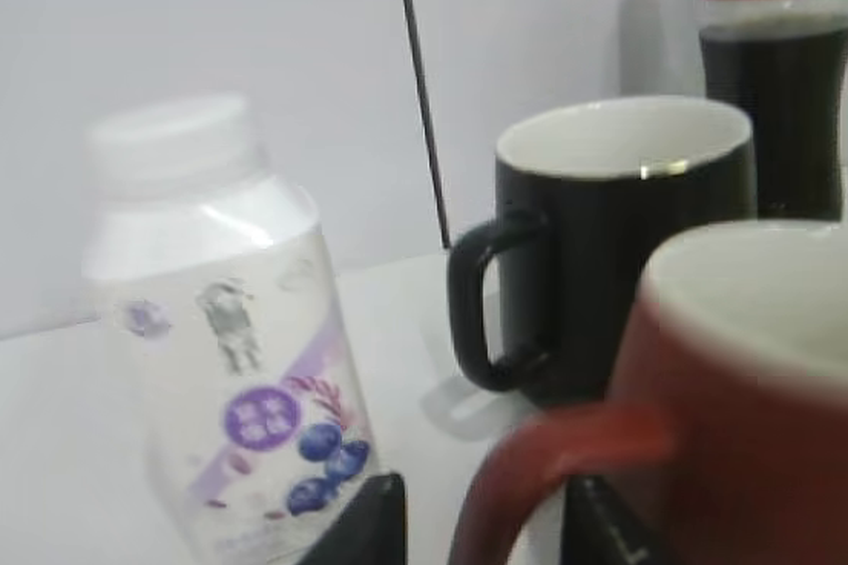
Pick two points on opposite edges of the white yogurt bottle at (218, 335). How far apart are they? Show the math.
Physical span ~ 5.1 cm
Edge pixels: (133, 364), (336, 297)
Span in pixels = sqrt((336 - 133)**2 + (364 - 297)**2) = 214 px
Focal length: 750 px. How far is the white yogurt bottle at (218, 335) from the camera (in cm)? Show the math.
Distance = focal length * physical span / span in pixels = 750 * 5.1 / 214 = 17.9 cm
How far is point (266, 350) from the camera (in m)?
0.19
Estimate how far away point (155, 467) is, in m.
0.27
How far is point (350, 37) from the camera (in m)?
0.35
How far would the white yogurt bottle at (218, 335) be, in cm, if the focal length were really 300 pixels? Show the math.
Distance = focal length * physical span / span in pixels = 300 * 5.1 / 214 = 7.1 cm
